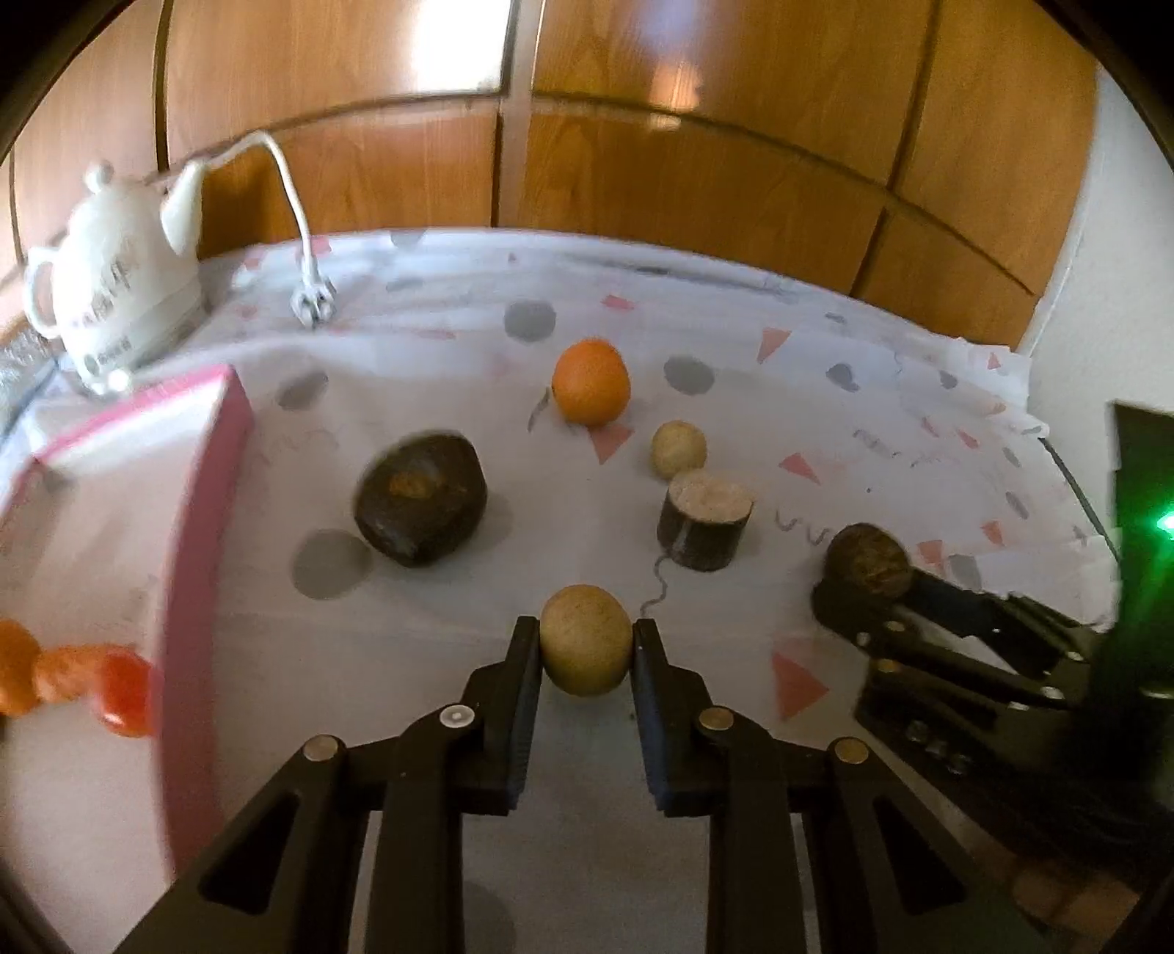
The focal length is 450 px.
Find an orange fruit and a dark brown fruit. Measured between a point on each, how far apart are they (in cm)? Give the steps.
Orange fruit: at (593, 389), depth ~ 19.4 cm
Dark brown fruit: at (422, 498), depth ~ 13.8 cm
Offset across the image ~ 7.5 cm
Depth offset = 19.4 - 13.8 = 5.6 cm
Total distance = sqrt(offset across the image**2 + depth offset**2) = sqrt(7.5**2 + 5.6**2) = 9.4 cm
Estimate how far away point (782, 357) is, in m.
0.279
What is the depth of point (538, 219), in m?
0.344
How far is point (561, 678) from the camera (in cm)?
10.6
